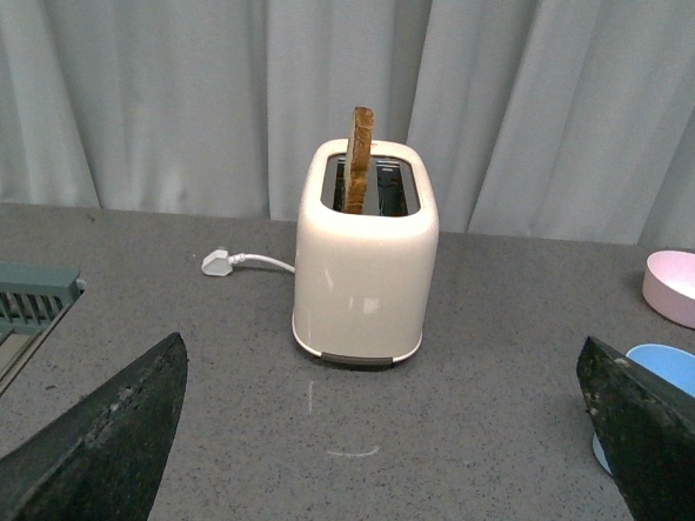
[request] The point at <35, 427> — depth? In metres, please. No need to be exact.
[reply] around 0.39 meters
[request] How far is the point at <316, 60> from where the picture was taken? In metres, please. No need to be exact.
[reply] around 0.59 meters
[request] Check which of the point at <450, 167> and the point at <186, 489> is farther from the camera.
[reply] the point at <450, 167>
